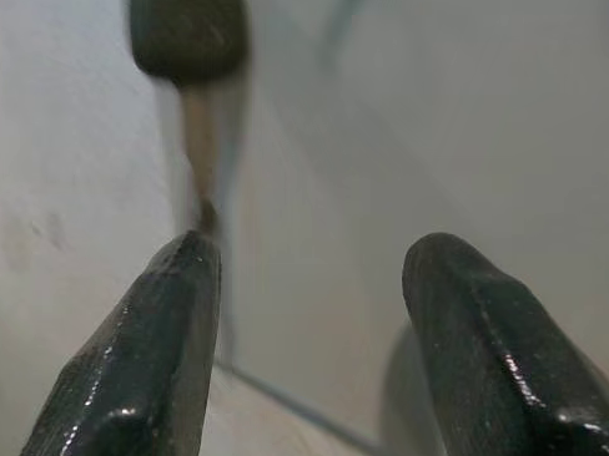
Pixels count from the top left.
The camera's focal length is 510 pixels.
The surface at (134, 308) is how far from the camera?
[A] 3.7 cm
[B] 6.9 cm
[B] 6.9 cm
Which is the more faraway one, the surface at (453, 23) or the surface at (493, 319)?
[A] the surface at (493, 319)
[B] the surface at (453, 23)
[B] the surface at (453, 23)
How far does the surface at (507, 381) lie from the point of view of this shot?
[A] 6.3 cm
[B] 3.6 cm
[A] 6.3 cm
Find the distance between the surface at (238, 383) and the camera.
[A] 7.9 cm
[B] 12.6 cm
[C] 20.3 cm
[C] 20.3 cm
